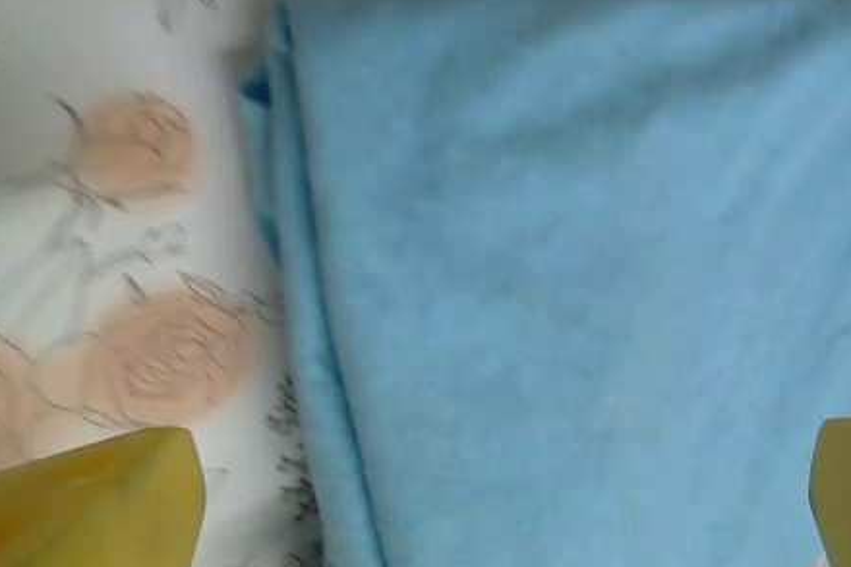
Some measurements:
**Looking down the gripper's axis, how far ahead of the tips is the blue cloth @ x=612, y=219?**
7.0 centimeters.

